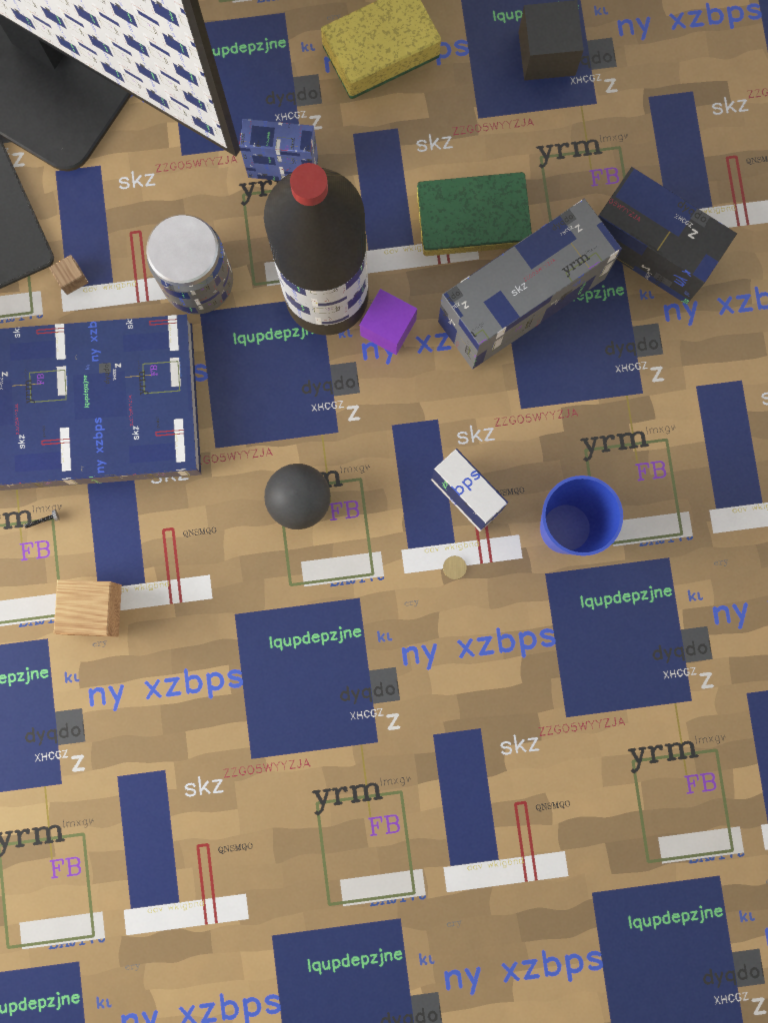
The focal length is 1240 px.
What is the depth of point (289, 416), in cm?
129.6
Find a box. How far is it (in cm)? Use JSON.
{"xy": [664, 236], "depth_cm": 124.1}
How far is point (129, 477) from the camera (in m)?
1.266
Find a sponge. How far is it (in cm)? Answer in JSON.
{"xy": [473, 213], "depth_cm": 129.6}
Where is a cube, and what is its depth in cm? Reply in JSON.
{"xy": [388, 322], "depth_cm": 126.4}
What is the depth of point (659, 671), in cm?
126.3
